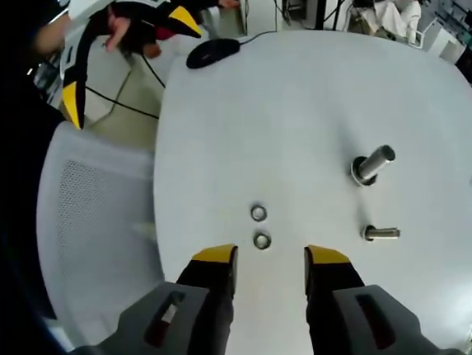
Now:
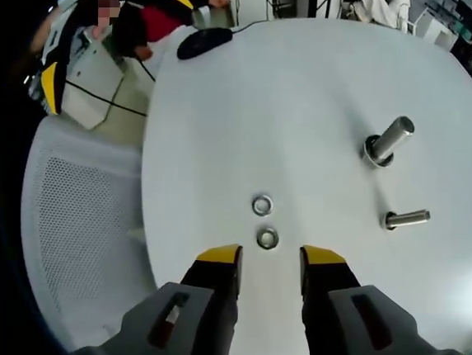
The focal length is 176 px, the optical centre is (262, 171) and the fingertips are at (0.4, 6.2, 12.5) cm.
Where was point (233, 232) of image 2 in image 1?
[232, 234]
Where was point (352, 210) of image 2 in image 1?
[336, 222]
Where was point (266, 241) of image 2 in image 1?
[260, 243]
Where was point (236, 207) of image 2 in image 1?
[235, 213]
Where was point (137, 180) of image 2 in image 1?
[148, 182]
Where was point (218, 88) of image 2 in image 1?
[225, 102]
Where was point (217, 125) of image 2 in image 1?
[223, 138]
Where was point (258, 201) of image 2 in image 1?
[255, 209]
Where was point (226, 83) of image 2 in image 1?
[233, 98]
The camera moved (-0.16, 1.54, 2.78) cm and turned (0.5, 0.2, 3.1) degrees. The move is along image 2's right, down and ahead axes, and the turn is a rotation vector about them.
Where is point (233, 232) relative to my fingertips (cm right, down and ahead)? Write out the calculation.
Match in image 1: (232, 234)
Lens distortion: small
Corrected for the turn = (232, 234) rotated by (-0.5, -0.2, -3.1) degrees = (235, 237)
Parallax in y = 237 - 232 = 5 px, too small to triangulate
Depth by eye ≈ 14.8 cm
Right of the camera ≈ -2.6 cm
Down from the camera ≈ 5.4 cm
Offset = (right, down, depth) - fingertips = (-2.6, 5.4, 14.8) - (0.4, 6.2, 12.5) = (-3.0, -0.8, 2.3) cm
If I closed now, would that point be between the fingertips? no
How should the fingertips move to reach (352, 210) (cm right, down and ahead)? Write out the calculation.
Match in image 1: (336, 222)
Lens distortion: too large to triangulate
Depth by eye ≈ 14.4 cm
Right of the camera ≈ 8.4 cm
Down from the camera ≈ 3.7 cm
Offset = (right, down, depth) - fingertips = (8.4, 3.7, 14.4) - (0.4, 6.2, 12.5) = (8.0, -2.5, 1.9) cm
If I closed now, would that point be between the fingertips? no
